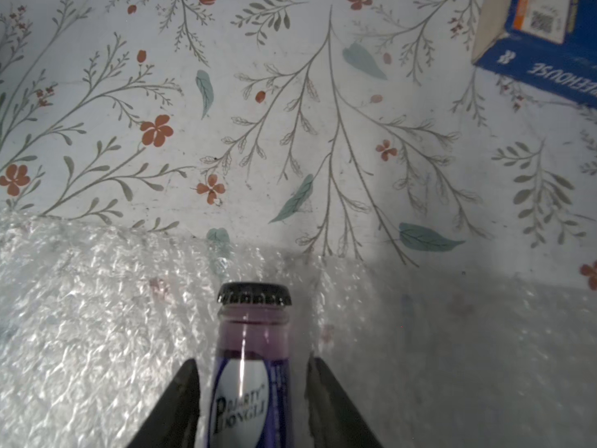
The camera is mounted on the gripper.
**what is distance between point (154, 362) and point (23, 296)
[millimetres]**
69

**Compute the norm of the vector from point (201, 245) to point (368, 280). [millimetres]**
84

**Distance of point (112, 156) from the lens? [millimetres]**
135

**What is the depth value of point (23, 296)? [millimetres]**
111

